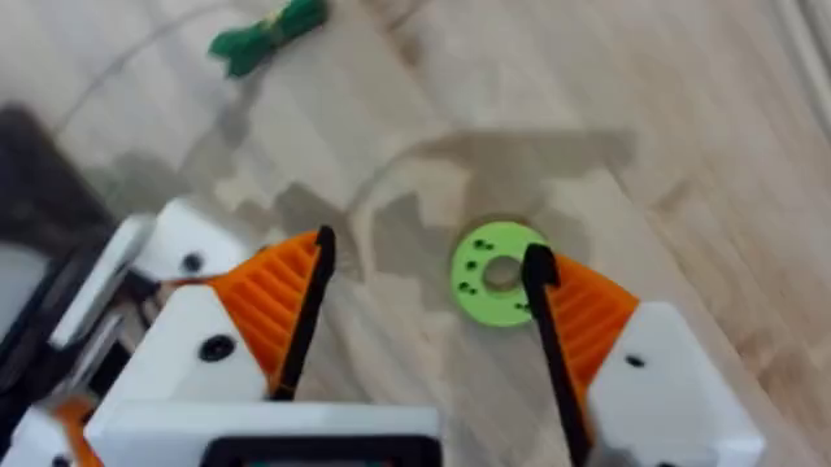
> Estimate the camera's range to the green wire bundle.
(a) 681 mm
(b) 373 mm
b
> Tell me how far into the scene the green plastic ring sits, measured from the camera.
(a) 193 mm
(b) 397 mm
b
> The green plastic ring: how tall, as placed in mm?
20 mm
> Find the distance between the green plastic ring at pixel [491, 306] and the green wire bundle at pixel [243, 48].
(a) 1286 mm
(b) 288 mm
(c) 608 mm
b
